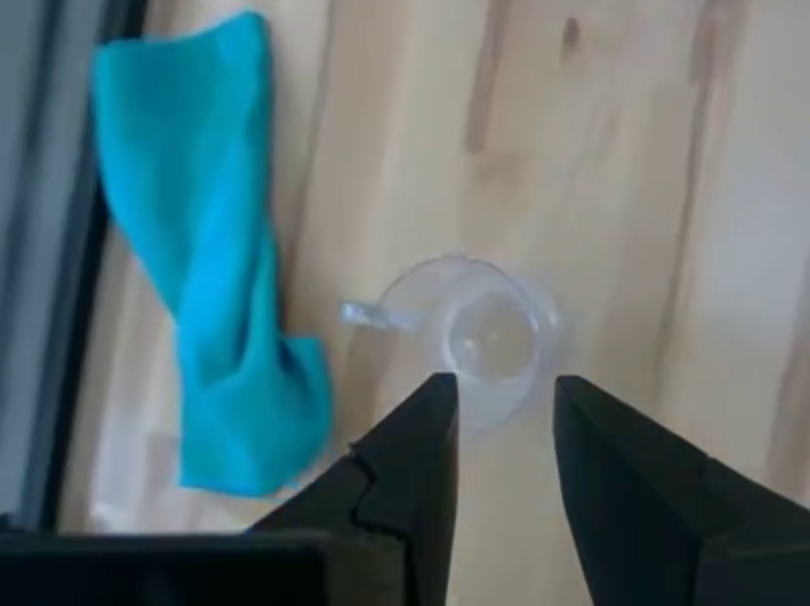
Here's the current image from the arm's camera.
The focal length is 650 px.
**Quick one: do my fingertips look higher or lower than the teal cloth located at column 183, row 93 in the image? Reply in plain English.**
The fingertips are lower in the image.

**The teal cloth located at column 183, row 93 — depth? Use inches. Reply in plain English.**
Looks like 15.4in.

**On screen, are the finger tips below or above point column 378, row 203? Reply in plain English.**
The finger tips appear below point column 378, row 203 in the picture.

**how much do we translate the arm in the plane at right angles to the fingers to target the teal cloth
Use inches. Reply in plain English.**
Jog 6.8in left and 1.3in up.

